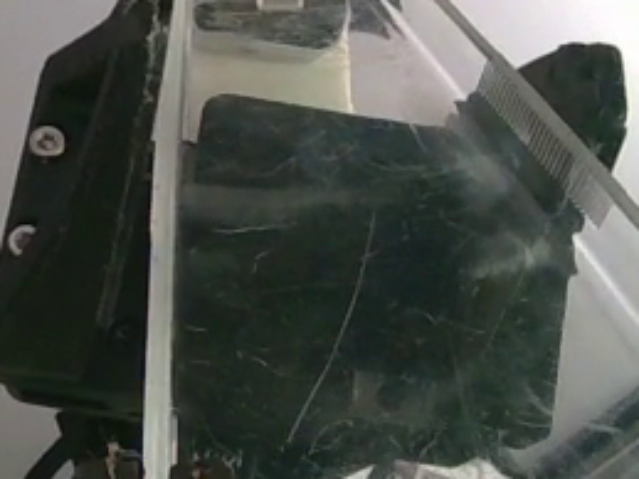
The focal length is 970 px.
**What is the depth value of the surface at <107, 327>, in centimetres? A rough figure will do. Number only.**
17

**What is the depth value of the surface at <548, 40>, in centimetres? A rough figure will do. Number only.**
69

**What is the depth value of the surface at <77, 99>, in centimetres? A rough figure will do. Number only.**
18

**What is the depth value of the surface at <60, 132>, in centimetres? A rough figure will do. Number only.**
18

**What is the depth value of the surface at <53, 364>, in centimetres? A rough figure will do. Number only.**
17

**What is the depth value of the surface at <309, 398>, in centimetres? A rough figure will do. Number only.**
13

